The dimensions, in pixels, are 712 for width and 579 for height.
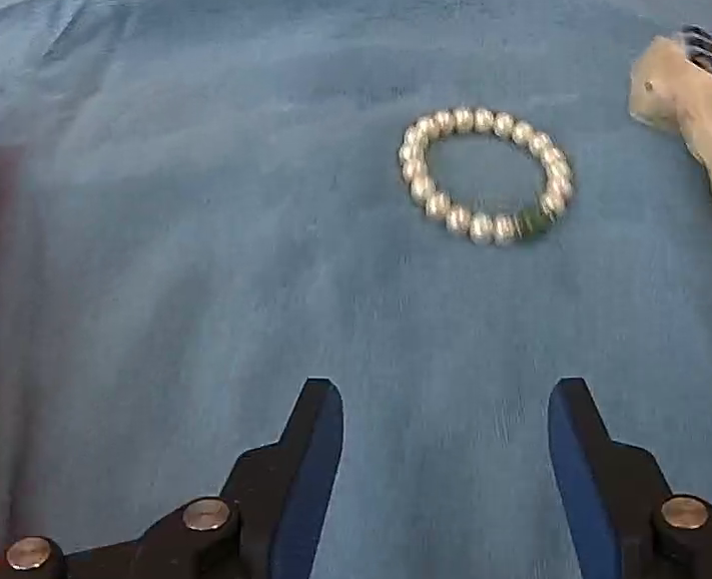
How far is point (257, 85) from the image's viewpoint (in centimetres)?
25.8

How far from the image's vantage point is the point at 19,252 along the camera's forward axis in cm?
20.9

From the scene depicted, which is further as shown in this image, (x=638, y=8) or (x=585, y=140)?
(x=638, y=8)

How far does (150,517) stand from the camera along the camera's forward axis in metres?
0.166

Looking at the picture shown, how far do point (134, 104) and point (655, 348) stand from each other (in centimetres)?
23.3

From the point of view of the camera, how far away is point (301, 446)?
99 millimetres

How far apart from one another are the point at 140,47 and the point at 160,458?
19.7cm

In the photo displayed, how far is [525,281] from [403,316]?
0.151 ft

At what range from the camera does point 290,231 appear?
0.719 ft

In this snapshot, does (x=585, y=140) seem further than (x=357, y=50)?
No

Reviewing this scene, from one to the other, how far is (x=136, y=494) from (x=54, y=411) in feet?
0.131

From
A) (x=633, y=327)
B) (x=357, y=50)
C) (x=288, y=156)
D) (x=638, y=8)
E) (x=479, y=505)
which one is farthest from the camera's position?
(x=638, y=8)

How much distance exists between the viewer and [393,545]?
0.165 meters

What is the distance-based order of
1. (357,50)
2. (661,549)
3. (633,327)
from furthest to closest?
(357,50)
(633,327)
(661,549)

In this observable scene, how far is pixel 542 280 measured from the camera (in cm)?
21.3

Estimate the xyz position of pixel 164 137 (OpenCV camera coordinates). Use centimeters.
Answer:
(-8.0, -6.0, 24.0)

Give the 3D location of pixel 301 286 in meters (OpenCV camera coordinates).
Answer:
(-0.018, -0.001, 0.208)

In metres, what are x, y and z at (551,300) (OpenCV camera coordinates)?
(0.068, 0.004, 0.208)

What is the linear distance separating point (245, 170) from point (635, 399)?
0.164m

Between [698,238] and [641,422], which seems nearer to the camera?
[641,422]

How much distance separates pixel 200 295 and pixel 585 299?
0.439ft

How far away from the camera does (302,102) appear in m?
0.253

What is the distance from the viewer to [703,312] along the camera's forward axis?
203 millimetres
